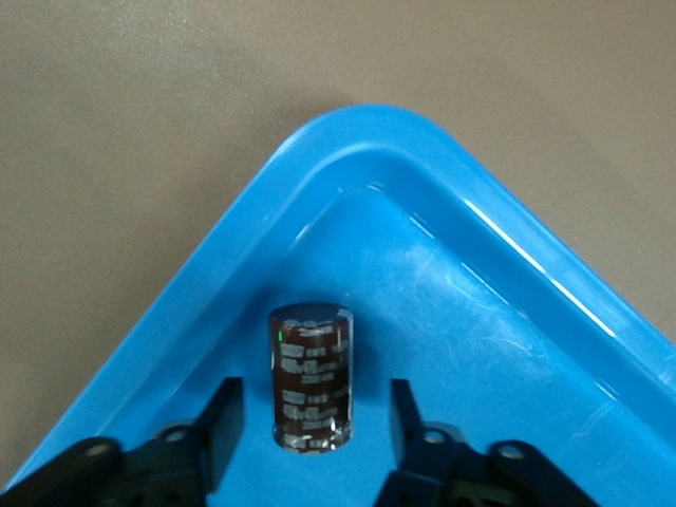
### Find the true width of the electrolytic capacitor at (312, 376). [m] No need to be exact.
Just about 0.03 m.

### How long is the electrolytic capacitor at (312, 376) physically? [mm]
I'd say 53 mm.

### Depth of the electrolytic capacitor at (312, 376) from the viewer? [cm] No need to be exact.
14 cm.

